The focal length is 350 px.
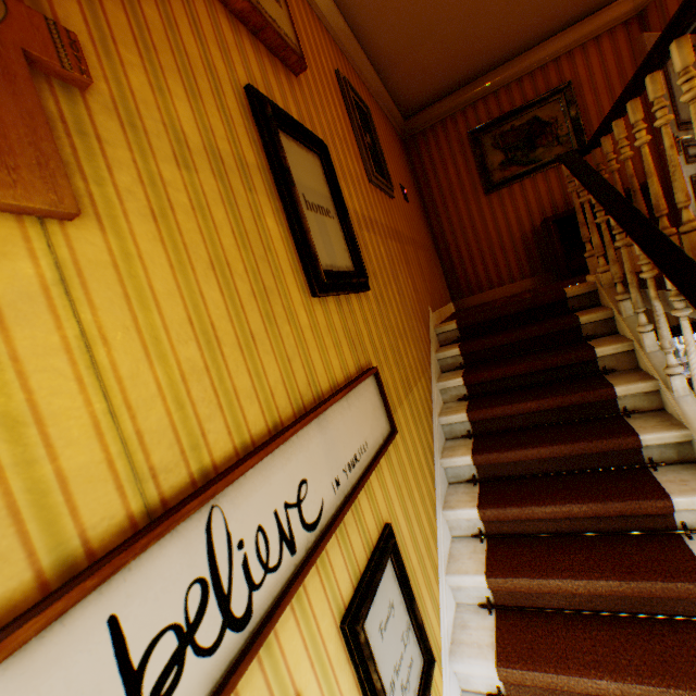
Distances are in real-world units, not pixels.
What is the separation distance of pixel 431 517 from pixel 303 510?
4.88ft

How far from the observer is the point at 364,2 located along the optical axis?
3.32 meters

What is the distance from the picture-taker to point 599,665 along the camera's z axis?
170cm

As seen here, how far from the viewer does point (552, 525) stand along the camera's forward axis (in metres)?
2.29

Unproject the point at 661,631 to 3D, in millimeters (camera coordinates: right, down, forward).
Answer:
(1587, 1433, 1760)

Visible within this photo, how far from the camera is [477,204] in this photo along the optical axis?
5.55 meters

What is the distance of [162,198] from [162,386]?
0.56 metres

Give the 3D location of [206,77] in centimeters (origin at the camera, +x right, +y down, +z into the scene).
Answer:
(-56, -106, 136)

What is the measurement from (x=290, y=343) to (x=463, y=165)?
5427 mm

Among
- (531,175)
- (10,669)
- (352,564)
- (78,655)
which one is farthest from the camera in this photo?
(531,175)

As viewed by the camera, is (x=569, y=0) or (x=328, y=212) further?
(x=569, y=0)

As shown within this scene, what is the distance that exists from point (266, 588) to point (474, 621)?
73.1 inches

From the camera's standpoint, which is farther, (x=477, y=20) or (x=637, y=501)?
(x=477, y=20)

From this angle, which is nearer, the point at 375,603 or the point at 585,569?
the point at 375,603

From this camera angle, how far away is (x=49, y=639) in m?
0.55

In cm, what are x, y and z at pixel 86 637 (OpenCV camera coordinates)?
(-45, 49, 59)

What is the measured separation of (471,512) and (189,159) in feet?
8.59

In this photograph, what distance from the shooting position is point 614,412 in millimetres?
2613

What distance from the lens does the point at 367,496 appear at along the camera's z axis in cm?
164

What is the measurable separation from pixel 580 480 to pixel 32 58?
318cm

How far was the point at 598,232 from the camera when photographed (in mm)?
4582

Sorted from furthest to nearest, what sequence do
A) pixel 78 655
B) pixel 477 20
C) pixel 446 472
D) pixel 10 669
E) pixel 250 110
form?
pixel 477 20, pixel 446 472, pixel 250 110, pixel 78 655, pixel 10 669

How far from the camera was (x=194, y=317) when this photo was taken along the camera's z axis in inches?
39.8
